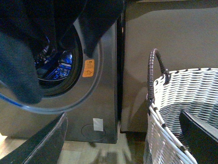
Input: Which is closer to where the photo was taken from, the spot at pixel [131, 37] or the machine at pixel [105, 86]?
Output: The spot at pixel [131, 37].
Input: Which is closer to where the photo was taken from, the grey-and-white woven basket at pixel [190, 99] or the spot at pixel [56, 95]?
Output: The grey-and-white woven basket at pixel [190, 99].
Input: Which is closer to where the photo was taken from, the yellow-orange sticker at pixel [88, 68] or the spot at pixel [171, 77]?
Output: The spot at pixel [171, 77].
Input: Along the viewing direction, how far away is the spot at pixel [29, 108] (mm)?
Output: About 590 mm.
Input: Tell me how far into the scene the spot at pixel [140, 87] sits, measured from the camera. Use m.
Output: Estimated at 0.495 m.
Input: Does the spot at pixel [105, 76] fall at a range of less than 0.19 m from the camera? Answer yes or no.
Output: no
